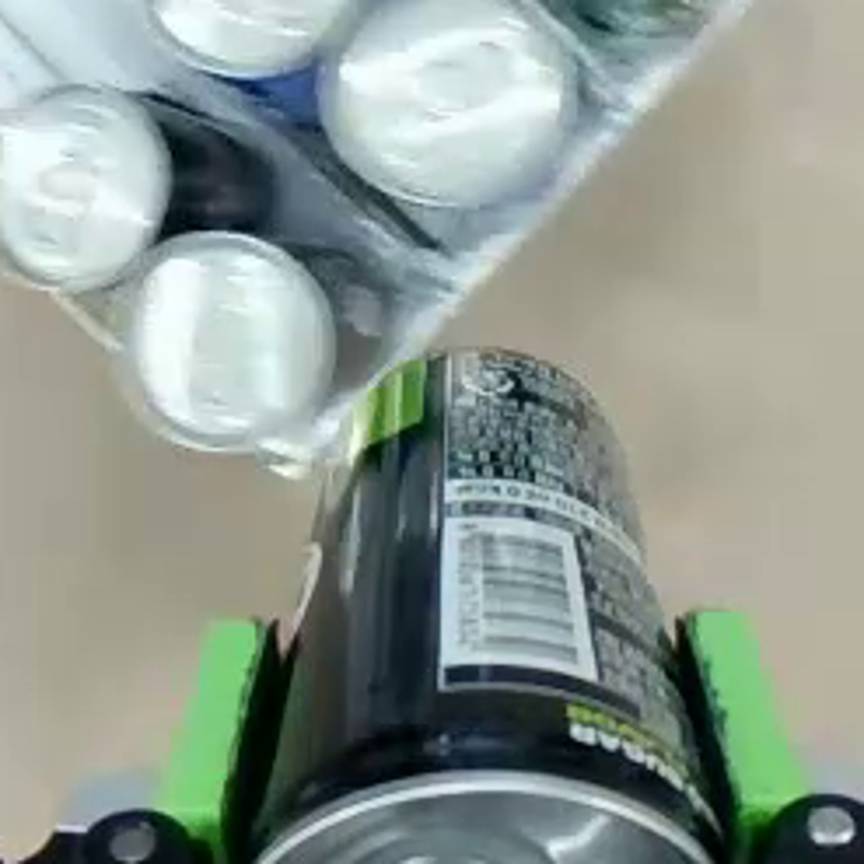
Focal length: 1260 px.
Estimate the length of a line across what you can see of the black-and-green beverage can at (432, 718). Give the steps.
Actual size ≈ 4.1 cm
Edge pixels: (285, 718), (690, 718)
Size in the image = 690 − 285 = 405 px
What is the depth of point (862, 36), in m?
0.401
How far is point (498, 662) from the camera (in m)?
0.117
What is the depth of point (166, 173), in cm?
29.4
